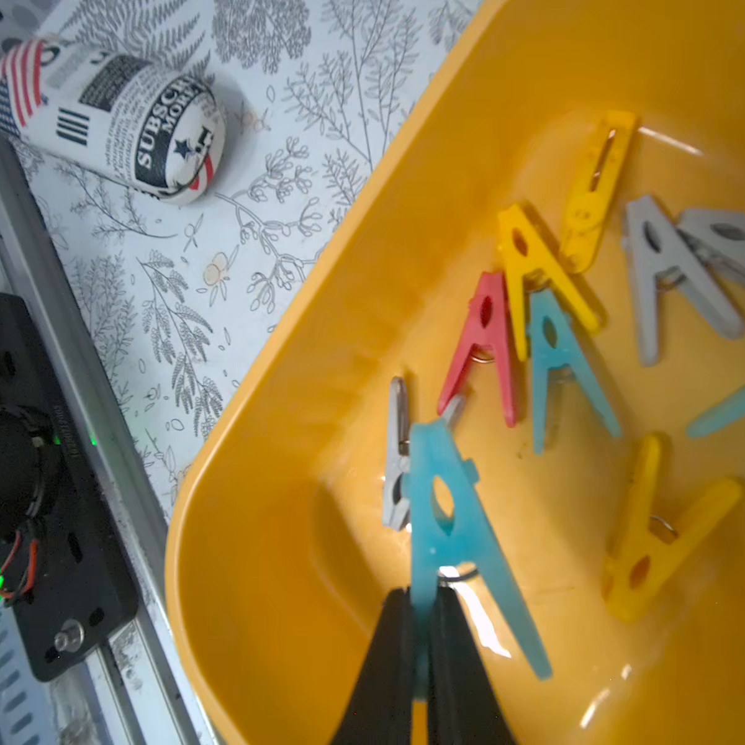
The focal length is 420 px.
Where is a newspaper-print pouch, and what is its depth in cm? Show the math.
Location: (114, 116)
Endpoints: (87, 167), (131, 54)
Apparent size = sqrt((131 - 87)^2 + (167 - 54)^2) = 121 px
True size ≈ 5.8 cm
Distance = focal length * true size / apparent size = 420 * 5.8 / 121 = 20.1 cm
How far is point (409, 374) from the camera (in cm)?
17.9
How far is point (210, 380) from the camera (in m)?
0.214
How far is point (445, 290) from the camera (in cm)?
17.7
